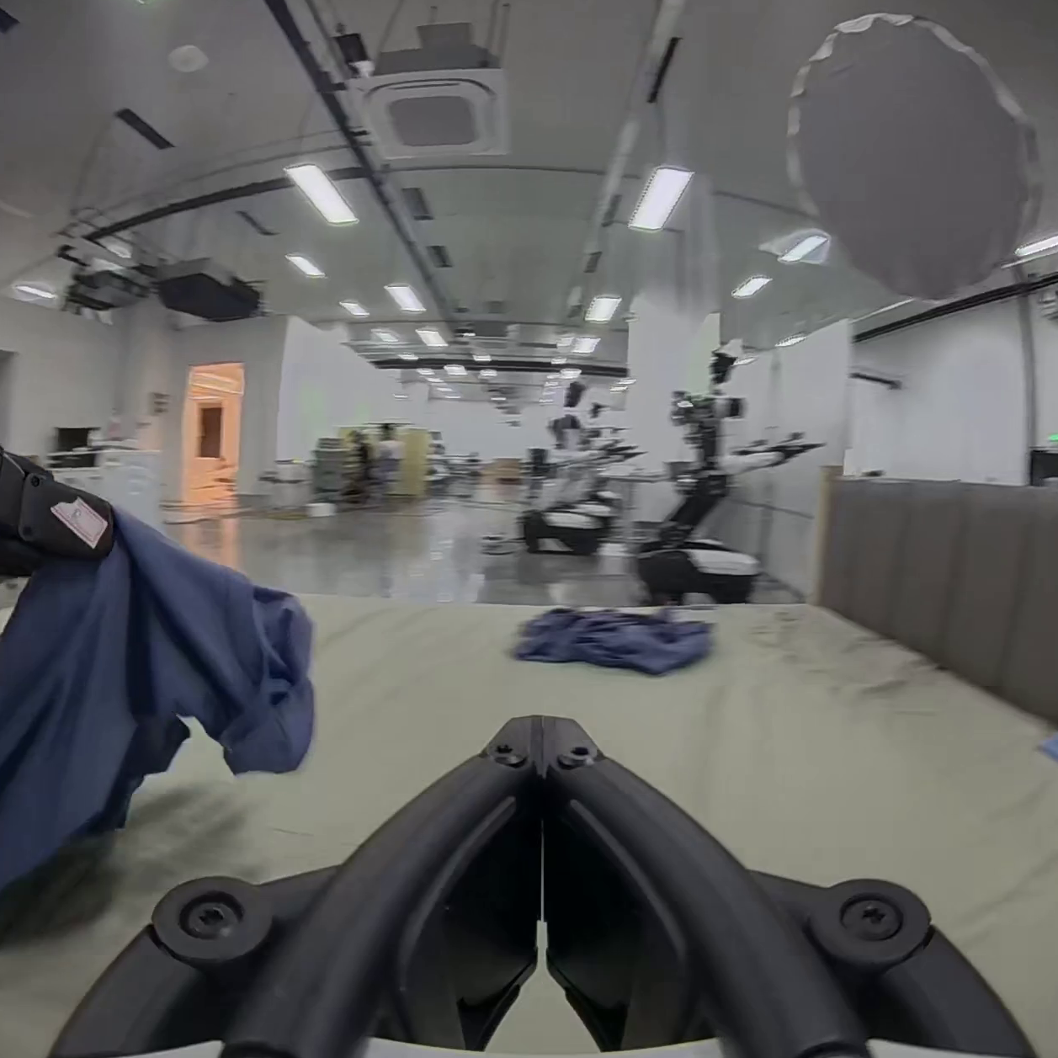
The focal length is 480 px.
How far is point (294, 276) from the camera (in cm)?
646.7
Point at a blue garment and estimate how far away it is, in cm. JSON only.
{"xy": [646, 643], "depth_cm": 77.4}
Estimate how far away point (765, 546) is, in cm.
344.4
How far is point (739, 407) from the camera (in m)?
2.399
